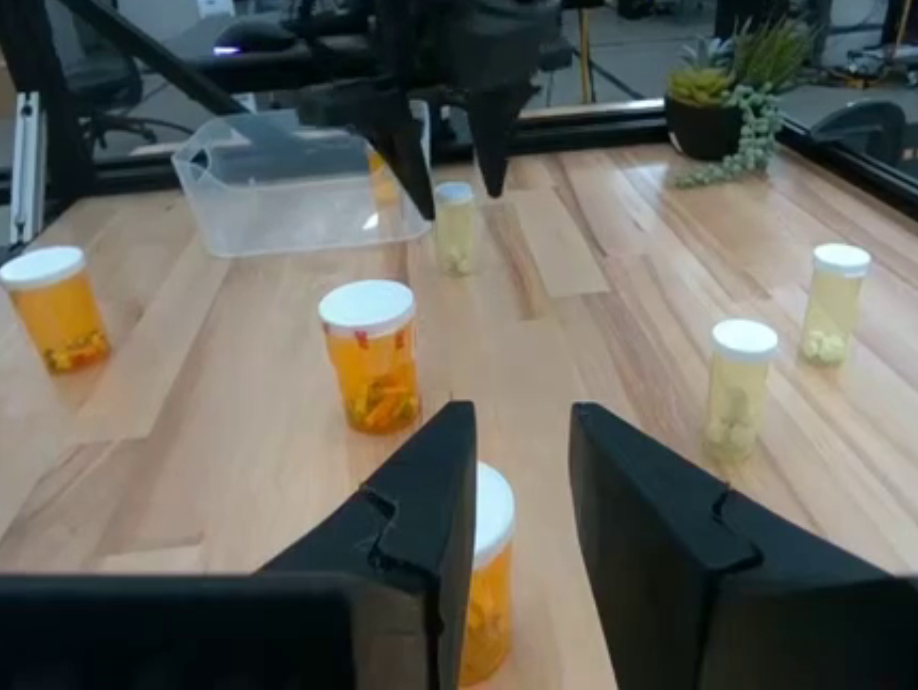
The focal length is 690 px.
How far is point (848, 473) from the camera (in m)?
0.307
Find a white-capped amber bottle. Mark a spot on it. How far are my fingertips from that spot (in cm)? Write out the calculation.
Where the fingertips would meet: pixel (536, 429), depth ≈ 10.9 cm
White-capped amber bottle: pixel (842, 261), depth ≈ 34.7 cm
Ahead = object depth - fingertip depth = 34.7 - 10.9 = 23.8 cm
Right of the fingertips ≈ 17.8 cm
Down from the fingertips ≈ -4.4 cm
Distance = sqrt(ahead^2 + right^2 + down^2) = sqrt(23.8^2 + 17.8^2 + (-4.4)^2) = 30.0 cm
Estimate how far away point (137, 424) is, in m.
0.369
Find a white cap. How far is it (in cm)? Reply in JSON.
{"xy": [45, 265], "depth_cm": 39.4}
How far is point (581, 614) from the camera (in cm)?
25.3
